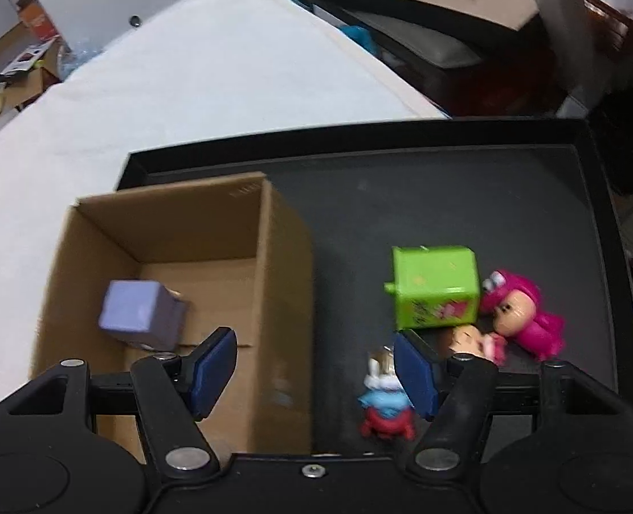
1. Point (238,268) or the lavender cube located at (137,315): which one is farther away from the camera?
point (238,268)
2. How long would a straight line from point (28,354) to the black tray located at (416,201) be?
0.369 m
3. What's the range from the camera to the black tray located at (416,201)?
0.308 m
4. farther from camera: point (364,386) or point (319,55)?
point (319,55)
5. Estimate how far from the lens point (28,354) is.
0.324 m
